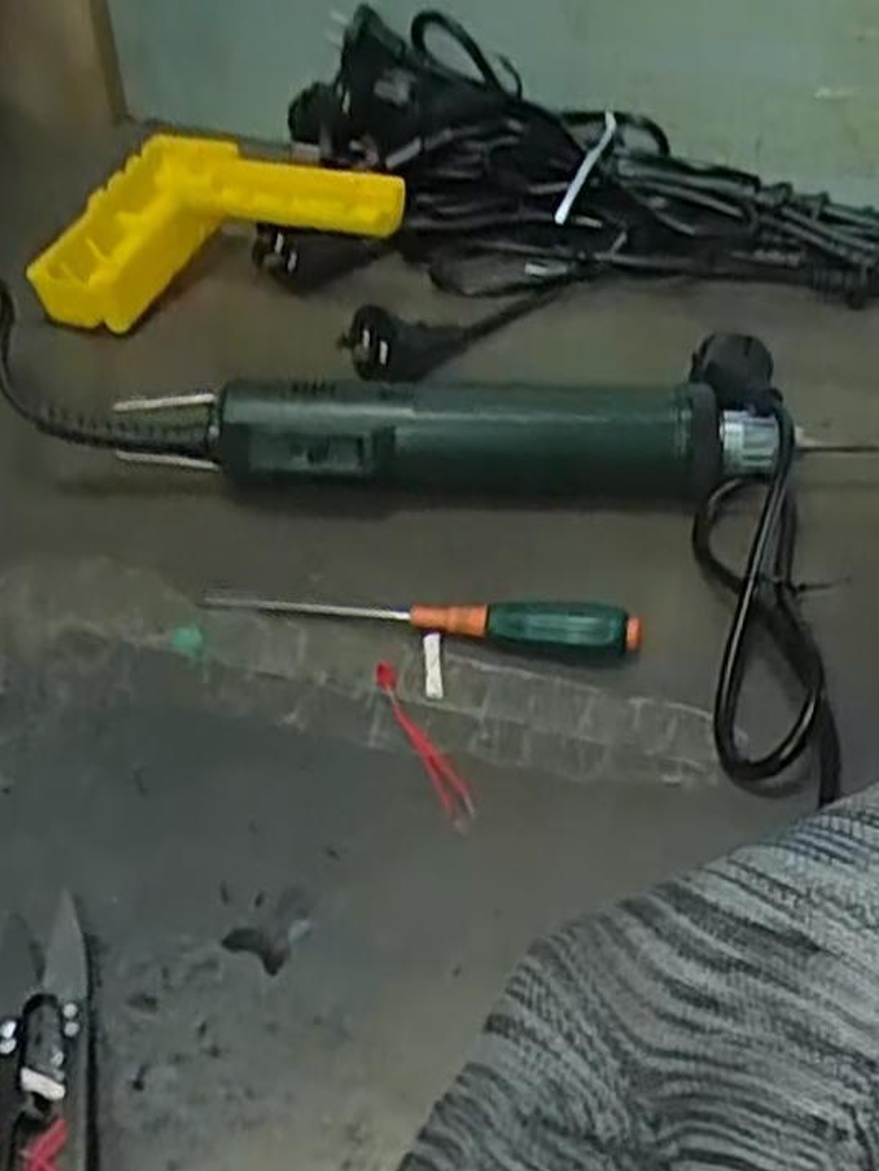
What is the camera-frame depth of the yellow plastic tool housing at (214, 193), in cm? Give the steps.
Edge pixels: (43, 311), (402, 179)
Real size parallel to the image plane ≈ 18.1 cm
Size in pixels = √((402 − 43)² + (311 − 179)²) = 382 px
Focal length ≈ 1240 px
Depth = focal length × real size ÷ size in pixels = 1240 × 18.1 ÷ 382 = 58.8 cm
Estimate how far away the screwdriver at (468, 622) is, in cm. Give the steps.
Edge pixels: (201, 603), (642, 630)
Real size parallel to the image plane ≈ 14.9 cm
Size in pixels = √((642 − 201)² + (630 − 603)²) = 442 px
Depth = focal length × real size ÷ size in pixels = 1240 × 14.9 ÷ 442 = 41.8 cm
